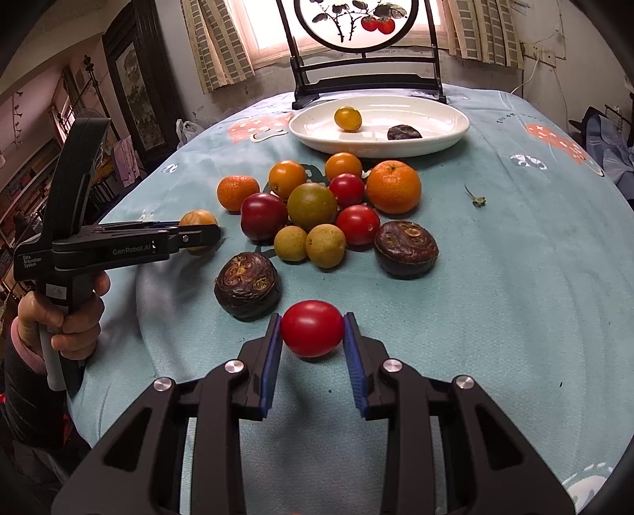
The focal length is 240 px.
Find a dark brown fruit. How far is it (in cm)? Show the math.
Pixel: (247, 288)
Edges: (218, 301), (277, 272)
Size in pixels = √((277 - 218)² + (301 - 272)²) = 66 px
True size ≈ 4.2 cm
Distance = focal length · true size / size in pixels = 240 · 4.2 / 66 = 15.3 cm
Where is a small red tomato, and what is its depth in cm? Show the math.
Pixel: (359, 222)
Edges: (349, 207), (370, 243)
Size in pixels = √((370 - 349)² + (243 - 207)²) = 42 px
True size ≈ 2.9 cm
Distance = focal length · true size / size in pixels = 240 · 2.9 / 42 = 16.6 cm
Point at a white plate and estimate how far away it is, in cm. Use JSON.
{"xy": [441, 126], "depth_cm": 28.5}
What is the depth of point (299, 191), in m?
0.182
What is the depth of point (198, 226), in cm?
18.5
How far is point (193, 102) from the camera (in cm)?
127.4
